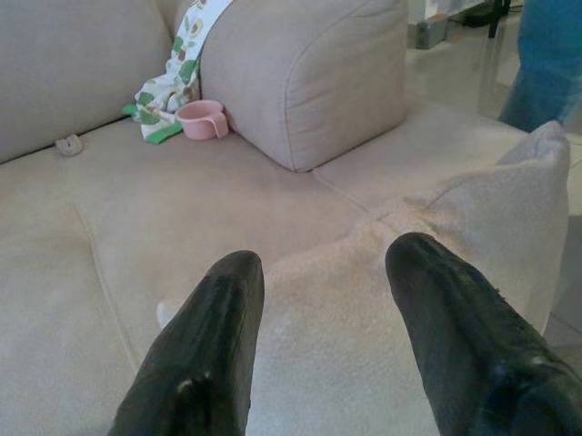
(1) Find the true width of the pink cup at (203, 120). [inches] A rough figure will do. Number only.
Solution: 3
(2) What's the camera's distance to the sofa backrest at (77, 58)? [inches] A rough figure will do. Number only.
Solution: 26
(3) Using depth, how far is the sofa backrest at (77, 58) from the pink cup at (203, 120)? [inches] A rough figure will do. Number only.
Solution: 12
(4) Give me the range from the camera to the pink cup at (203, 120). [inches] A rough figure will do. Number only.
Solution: 22
